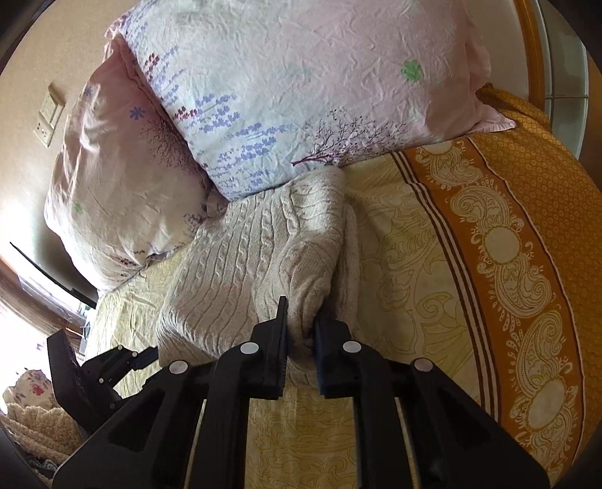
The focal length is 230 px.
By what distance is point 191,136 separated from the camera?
261 mm

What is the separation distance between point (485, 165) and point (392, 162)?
0.379 feet

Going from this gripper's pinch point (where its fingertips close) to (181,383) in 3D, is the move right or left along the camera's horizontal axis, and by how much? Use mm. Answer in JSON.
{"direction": "left", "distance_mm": 39}

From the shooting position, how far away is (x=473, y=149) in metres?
0.202

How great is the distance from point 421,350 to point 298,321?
0.350 feet

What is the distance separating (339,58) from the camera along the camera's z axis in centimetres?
15.2

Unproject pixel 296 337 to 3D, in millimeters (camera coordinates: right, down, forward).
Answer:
(-1, 43, 100)

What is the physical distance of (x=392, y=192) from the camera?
8.95 inches

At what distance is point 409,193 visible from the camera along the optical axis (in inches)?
8.52

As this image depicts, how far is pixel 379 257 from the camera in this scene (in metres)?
0.199

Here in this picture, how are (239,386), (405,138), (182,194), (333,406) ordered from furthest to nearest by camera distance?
1. (182,194)
2. (405,138)
3. (333,406)
4. (239,386)

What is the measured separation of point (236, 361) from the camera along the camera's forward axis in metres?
0.069

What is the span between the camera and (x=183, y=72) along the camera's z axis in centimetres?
19.2

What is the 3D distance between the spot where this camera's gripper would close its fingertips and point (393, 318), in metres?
0.084

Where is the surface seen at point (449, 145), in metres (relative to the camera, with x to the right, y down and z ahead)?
(0.177, -0.114, 0.214)

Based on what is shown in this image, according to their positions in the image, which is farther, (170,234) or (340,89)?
(170,234)

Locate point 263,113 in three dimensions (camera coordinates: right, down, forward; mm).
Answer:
(-40, -141, 224)

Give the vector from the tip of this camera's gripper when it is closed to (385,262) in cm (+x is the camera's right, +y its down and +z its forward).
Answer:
(7.4, -1.8, 6.4)

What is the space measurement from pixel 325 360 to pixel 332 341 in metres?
0.011

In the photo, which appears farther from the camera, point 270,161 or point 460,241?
point 270,161

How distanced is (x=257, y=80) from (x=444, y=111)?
199mm

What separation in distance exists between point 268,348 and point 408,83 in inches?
9.01

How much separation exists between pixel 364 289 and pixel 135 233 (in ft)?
1.219

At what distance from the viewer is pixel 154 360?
0.766 feet

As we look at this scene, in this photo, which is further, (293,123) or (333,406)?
(293,123)

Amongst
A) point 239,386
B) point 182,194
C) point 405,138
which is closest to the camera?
point 239,386

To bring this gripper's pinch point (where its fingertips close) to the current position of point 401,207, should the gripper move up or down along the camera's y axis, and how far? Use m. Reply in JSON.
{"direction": "up", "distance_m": 0.070}
